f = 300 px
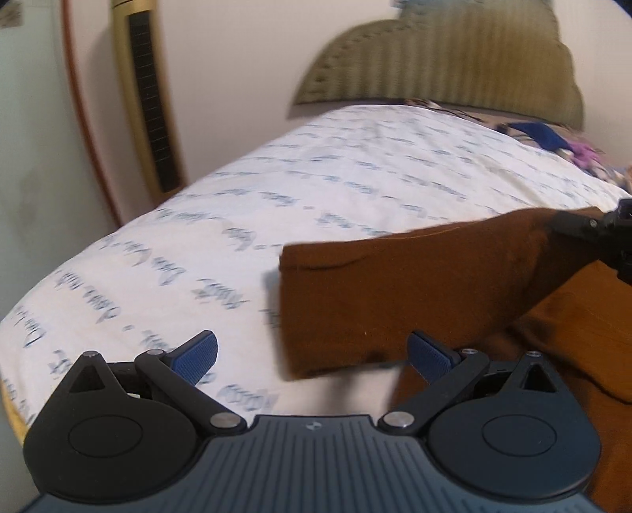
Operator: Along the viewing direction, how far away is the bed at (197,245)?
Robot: 26.8 cm
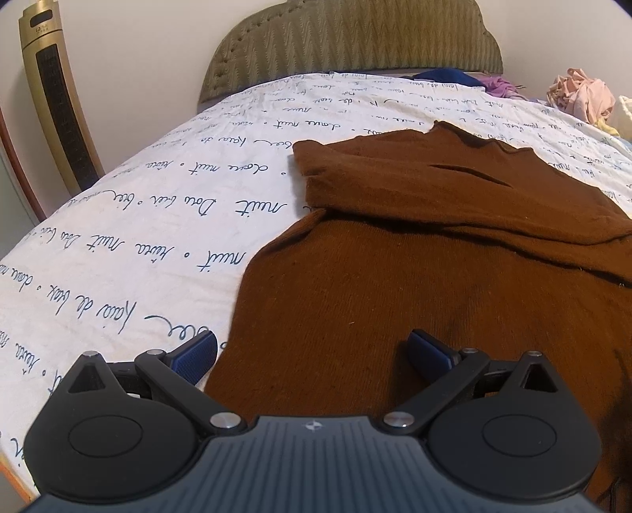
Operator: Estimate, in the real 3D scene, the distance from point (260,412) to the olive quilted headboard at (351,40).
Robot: 134.0 cm
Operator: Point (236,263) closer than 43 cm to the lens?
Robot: yes
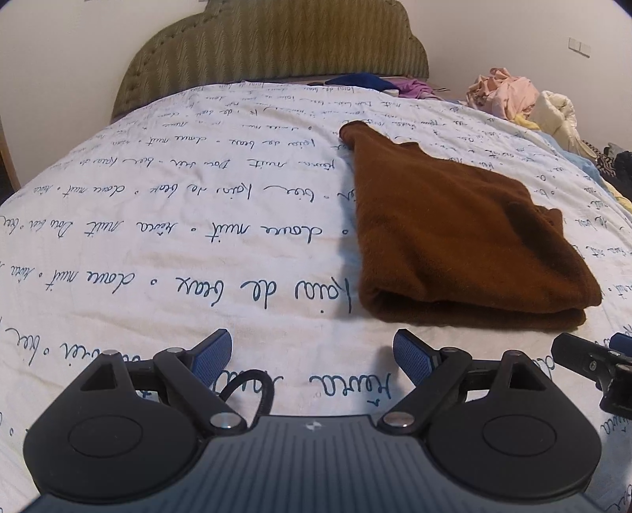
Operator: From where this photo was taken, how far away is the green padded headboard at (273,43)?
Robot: 101.4 cm
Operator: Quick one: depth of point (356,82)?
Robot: 100.7 cm
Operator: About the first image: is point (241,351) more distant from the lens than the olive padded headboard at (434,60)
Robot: no
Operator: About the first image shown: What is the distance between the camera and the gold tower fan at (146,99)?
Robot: 57.5 cm
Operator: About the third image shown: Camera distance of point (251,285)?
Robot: 19.1 cm
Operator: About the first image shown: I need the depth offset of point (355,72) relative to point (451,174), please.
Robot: 46.7 cm
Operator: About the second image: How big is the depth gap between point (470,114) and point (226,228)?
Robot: 22.2 cm
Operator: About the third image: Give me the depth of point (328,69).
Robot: 128.7 cm
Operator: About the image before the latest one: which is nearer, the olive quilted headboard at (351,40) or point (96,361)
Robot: point (96,361)
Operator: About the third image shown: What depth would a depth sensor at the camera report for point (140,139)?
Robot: 36.6 cm
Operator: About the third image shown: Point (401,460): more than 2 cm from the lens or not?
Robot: yes
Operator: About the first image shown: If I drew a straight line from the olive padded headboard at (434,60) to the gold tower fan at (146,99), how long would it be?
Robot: 101.7 cm
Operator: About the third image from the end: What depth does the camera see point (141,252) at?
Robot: 25.3 cm
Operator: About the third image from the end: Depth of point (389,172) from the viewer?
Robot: 38.4 cm
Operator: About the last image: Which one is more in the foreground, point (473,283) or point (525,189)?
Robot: point (473,283)
